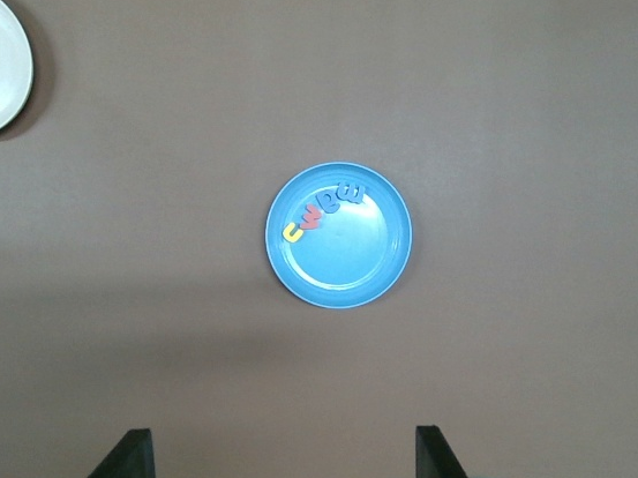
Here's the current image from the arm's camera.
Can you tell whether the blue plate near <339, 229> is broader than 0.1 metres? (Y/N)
Y.
